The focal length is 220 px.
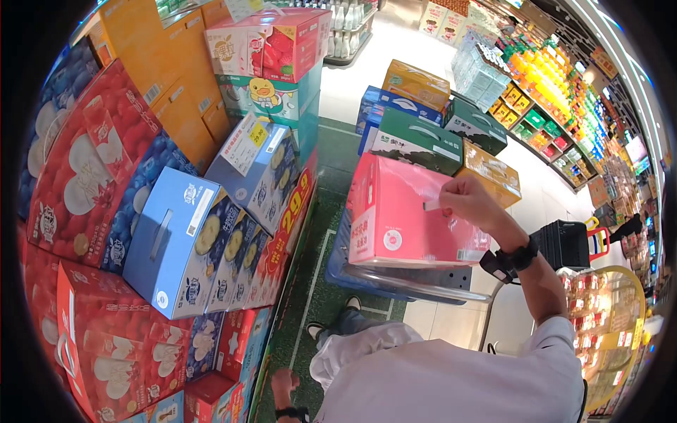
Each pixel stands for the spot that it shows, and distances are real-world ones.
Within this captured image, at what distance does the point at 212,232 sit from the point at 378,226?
301mm

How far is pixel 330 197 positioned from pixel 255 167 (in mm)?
1080

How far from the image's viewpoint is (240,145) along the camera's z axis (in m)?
0.462

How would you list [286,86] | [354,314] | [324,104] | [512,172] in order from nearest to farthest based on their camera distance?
[286,86] → [512,172] → [354,314] → [324,104]

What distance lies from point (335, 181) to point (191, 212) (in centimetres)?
138.6

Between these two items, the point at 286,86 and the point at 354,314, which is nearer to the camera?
the point at 286,86

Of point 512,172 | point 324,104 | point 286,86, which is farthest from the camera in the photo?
point 324,104

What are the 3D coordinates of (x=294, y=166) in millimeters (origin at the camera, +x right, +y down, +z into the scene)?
(-187, -183, 731)

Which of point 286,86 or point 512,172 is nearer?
point 286,86

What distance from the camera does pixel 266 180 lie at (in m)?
0.540

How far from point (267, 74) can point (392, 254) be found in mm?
466

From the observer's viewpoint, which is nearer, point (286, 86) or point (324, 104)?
point (286, 86)

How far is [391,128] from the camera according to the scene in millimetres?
567

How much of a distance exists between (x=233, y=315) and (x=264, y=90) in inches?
28.91

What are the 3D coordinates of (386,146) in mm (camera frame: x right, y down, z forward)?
(111, -212, 599)

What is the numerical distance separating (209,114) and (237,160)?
0.220 metres

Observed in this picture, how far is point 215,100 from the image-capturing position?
48.7cm

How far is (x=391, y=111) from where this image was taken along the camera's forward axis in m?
0.587

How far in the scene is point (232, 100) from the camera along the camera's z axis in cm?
50.9

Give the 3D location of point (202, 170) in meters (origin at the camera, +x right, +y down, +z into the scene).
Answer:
(-0.460, -0.154, 0.564)

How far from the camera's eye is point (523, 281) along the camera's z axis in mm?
265

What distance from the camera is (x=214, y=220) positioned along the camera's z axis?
347mm

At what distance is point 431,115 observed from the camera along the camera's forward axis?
769 millimetres
